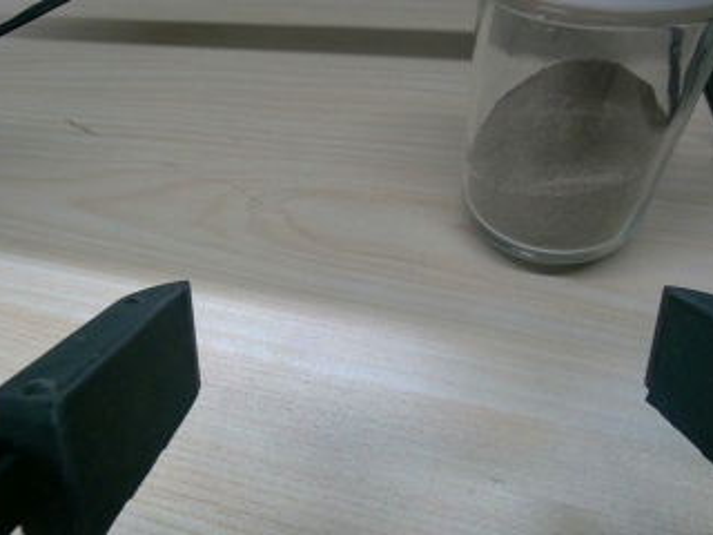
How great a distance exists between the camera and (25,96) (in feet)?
1.251

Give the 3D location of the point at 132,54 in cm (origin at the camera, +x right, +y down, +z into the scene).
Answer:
(-19.0, -18.1, 41.9)

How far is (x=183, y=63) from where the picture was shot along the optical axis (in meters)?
0.399

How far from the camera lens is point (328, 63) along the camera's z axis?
38.0cm

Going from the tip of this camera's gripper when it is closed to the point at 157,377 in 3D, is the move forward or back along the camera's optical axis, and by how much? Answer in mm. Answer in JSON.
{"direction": "back", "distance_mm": 34}

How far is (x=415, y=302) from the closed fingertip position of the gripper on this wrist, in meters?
0.107

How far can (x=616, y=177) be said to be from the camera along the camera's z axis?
18.7 cm

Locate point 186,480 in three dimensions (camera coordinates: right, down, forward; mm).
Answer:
(-60, 75, 173)

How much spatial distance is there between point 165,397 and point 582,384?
6.28 inches

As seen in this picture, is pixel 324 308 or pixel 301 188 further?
pixel 301 188

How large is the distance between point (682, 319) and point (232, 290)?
0.615ft

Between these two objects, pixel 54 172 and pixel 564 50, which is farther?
pixel 54 172

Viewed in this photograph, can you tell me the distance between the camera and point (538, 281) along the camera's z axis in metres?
0.220

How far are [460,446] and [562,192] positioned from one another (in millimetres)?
109

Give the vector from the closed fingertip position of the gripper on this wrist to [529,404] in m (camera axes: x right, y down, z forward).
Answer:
(0.052, 0.046, 0.069)

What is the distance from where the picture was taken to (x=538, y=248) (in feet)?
0.712

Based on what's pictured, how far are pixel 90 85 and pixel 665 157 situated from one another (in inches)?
15.65

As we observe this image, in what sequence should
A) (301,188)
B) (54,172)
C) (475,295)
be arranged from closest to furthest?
(475,295) < (301,188) < (54,172)

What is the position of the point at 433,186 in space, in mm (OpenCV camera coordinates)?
(43, -46, 270)

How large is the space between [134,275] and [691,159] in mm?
309

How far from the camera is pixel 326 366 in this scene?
0.200 metres

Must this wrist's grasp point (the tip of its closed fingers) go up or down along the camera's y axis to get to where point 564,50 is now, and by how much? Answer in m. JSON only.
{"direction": "up", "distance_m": 0.079}

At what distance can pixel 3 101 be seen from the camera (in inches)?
14.90

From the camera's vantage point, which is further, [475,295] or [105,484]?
[475,295]

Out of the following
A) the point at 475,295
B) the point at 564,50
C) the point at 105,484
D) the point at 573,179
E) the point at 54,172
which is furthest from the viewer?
the point at 54,172

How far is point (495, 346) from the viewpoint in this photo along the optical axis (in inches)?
7.84

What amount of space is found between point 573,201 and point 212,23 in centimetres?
39.4
